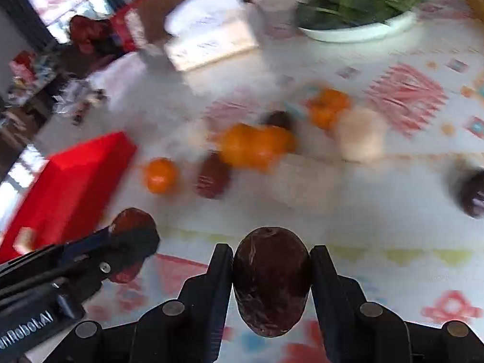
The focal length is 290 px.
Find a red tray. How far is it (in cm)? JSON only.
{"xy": [63, 205], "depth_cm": 33.4}
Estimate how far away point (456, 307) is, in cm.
11.4
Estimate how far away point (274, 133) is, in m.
0.20
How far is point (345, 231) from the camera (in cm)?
17.0
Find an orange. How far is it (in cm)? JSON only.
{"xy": [162, 173], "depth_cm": 24.3}
